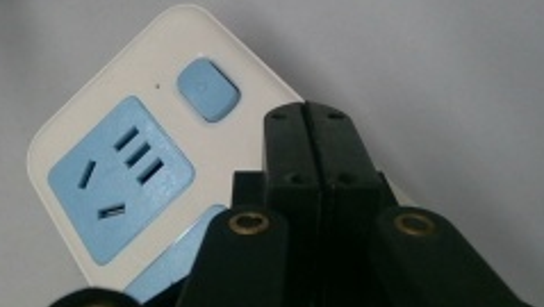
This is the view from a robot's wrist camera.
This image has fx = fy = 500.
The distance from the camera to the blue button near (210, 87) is 5.0 inches.
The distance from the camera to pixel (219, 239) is 2.6 inches.
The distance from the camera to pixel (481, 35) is 5.6 inches.
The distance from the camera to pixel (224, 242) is 2.6 inches.
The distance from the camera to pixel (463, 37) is 5.7 inches.
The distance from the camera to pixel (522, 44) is 5.4 inches.
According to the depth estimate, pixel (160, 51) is 5.4 inches from the camera.
